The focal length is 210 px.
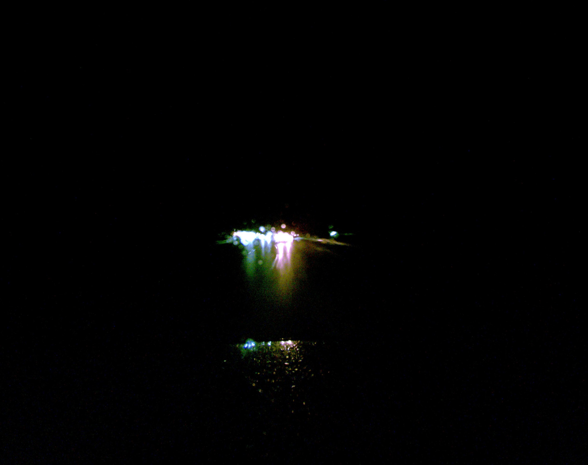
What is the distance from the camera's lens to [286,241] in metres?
34.0

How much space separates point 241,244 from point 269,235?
24.3m

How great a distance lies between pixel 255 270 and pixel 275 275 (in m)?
1.40

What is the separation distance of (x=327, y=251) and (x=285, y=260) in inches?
190

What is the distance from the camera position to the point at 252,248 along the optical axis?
75.3 feet

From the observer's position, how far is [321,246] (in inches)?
787

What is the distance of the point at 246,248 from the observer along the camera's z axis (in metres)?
23.0

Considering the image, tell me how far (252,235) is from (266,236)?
51.9ft

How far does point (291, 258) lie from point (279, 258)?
0.74 metres

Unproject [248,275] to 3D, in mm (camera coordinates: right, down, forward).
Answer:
(-1889, 1665, 8369)

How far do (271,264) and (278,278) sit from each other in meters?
3.47

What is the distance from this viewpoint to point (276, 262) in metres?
11.6

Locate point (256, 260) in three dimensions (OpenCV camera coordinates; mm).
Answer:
(-2485, 1606, 13129)

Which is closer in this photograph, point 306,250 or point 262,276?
point 262,276

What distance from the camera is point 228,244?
1180 inches

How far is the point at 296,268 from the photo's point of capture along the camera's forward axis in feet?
31.3

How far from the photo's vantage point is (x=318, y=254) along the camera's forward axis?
14454 mm

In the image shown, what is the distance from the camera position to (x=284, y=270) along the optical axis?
9.08 metres

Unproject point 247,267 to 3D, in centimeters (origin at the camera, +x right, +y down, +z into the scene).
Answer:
(-242, 165, 1050)
